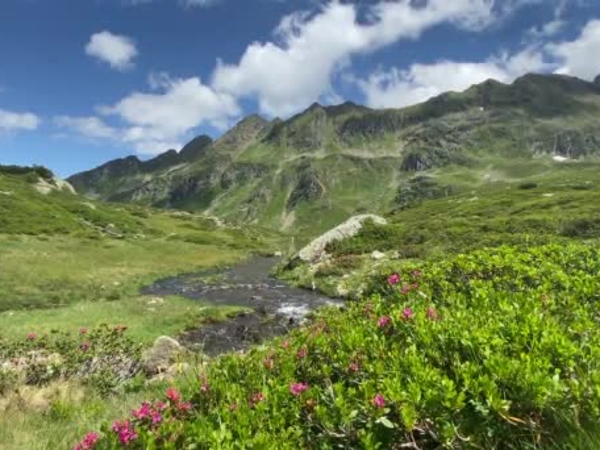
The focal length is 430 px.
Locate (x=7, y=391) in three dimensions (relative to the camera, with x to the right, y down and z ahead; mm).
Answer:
(-6646, 3783, 9421)

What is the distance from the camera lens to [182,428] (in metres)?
4.38

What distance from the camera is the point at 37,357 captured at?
1170 centimetres

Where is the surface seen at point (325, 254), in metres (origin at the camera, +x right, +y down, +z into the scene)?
(3.24, 3.82, 55.32)

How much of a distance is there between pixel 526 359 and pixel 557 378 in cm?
31

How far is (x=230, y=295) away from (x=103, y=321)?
15333 mm

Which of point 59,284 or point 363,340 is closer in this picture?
point 363,340

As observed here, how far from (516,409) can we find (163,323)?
2690 cm

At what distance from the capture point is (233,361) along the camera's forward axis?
21.7 feet

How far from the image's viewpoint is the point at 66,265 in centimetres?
4712

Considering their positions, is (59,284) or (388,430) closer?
(388,430)

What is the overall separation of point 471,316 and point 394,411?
212 cm

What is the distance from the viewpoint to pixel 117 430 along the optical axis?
437 cm

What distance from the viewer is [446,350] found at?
16.3 ft

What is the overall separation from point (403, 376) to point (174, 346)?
12914 millimetres

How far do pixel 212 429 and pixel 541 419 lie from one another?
299cm

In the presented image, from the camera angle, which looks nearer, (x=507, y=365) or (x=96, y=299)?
(x=507, y=365)

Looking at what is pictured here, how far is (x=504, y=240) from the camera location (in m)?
44.8

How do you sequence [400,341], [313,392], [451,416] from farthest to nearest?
[400,341]
[313,392]
[451,416]

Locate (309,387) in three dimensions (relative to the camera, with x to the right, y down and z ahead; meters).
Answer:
(0.12, 1.98, 5.24)

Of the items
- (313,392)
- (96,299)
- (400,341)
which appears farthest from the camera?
(96,299)

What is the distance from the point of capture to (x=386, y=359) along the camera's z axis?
512 centimetres

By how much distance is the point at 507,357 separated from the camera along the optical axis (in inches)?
171
